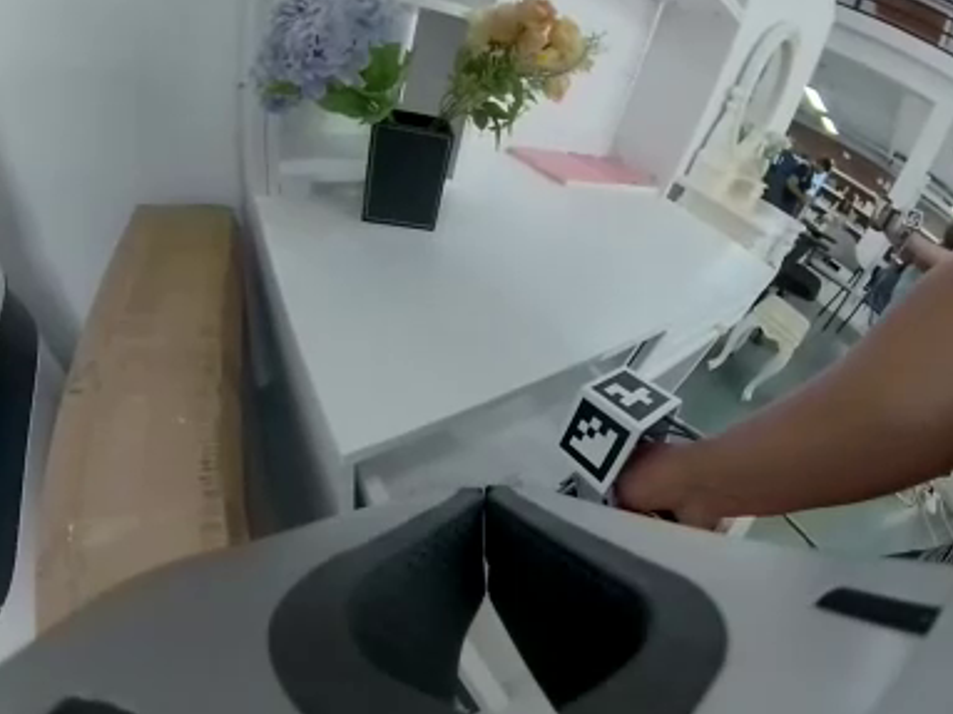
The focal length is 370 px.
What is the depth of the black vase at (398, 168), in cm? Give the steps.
Physical size ≈ 9.0 cm
Endpoints: (366, 163), (447, 176)
Size in pixels = √((447 − 366)² + (176 − 163)²) = 82 px
Distance = focal length × physical size / size in pixels = 370 × 9.0 / 82 = 40.6 cm
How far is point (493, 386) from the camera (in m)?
0.285
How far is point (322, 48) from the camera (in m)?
0.198
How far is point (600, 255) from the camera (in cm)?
53.5
